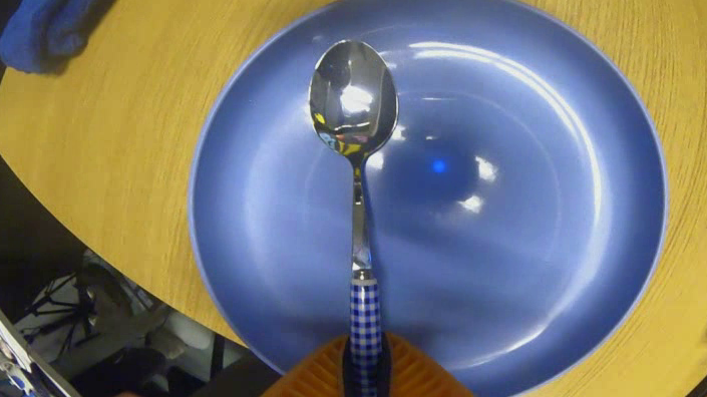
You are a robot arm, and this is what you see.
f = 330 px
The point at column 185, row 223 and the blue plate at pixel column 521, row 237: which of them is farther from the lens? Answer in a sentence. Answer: The point at column 185, row 223 lies farther out.
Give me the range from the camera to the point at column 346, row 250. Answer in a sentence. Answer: That's 13.9 cm.
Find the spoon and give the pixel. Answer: column 354, row 136
